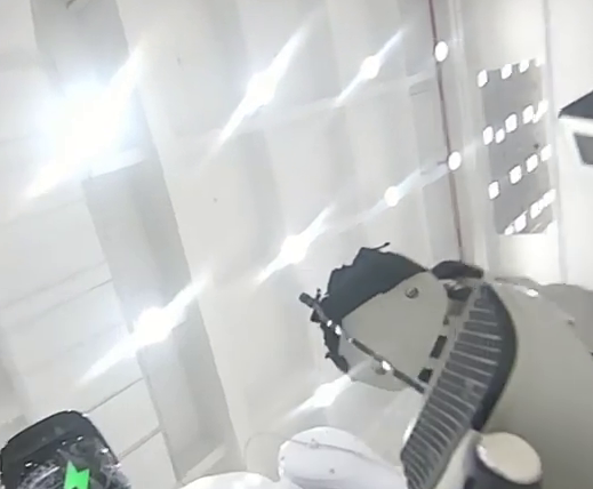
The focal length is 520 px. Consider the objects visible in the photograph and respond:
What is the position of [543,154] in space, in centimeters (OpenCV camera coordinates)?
(309.2, -112.5, 756.9)

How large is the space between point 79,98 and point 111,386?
2934mm

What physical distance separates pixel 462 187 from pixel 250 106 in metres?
3.69

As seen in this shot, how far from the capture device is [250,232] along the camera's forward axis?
5.82 meters

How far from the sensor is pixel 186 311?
17.814 ft

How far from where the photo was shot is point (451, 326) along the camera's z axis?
228mm

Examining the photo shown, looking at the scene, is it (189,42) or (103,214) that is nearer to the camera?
(103,214)

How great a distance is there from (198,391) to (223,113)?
10.181ft

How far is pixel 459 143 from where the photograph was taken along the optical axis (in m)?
8.02

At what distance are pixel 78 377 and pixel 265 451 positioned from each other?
2418 millimetres

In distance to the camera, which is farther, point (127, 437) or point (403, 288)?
point (127, 437)

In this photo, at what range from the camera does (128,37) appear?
500.0 centimetres

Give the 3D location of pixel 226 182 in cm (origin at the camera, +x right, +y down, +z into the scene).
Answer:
(-83.5, -66.2, 564.6)

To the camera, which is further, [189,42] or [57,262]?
[189,42]

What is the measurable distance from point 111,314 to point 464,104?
18.831ft

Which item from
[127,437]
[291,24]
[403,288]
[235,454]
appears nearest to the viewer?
[403,288]

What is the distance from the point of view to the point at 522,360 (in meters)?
0.09

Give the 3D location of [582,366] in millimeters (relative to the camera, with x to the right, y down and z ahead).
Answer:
(45, 20, 92)

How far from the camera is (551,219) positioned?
7.66 meters

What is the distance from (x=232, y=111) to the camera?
574.2 cm

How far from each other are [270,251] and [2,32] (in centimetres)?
350.1

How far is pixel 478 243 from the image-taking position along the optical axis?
813.0 centimetres

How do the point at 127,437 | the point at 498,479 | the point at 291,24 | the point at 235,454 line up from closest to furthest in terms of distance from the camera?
1. the point at 498,479
2. the point at 127,437
3. the point at 235,454
4. the point at 291,24
